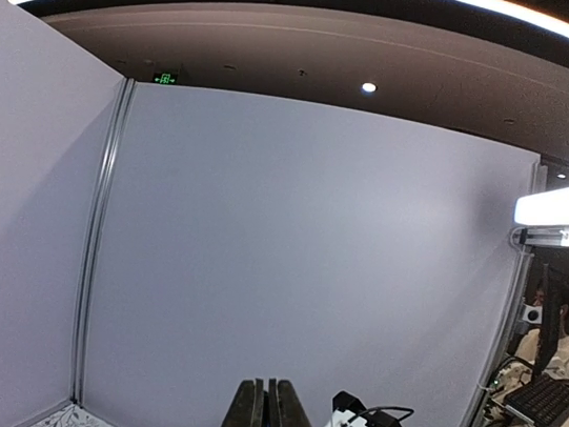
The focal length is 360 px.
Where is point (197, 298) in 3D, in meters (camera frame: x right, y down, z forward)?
(-0.205, 0.200, 0.814)

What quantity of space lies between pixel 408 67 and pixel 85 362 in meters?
2.738

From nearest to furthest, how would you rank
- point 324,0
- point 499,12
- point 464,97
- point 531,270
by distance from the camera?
point 531,270
point 499,12
point 324,0
point 464,97

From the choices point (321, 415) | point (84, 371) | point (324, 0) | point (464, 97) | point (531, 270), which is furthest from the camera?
point (464, 97)

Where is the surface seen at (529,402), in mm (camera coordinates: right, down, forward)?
(535, 405, 579)

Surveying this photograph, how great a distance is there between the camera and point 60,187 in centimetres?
72.4

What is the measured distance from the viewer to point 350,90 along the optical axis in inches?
125.42

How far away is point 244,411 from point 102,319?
95.5 cm

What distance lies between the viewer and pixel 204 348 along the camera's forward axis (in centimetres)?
80.5

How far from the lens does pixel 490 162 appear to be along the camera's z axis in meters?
0.713

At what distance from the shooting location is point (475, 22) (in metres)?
1.942

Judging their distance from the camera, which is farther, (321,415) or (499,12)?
(499,12)

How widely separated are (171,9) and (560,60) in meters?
2.837

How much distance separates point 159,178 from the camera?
0.849m

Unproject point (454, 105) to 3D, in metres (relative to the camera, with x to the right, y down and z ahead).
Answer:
(1.542, -0.962, 2.893)

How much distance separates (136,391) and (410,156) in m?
0.912

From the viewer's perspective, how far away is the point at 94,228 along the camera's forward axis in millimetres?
858

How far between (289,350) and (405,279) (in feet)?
0.987

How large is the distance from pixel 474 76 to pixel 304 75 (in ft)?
4.837

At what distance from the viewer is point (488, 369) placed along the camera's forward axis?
67.4cm

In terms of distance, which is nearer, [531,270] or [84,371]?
[531,270]

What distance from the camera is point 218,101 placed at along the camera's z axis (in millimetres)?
832

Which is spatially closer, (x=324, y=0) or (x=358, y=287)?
(x=358, y=287)
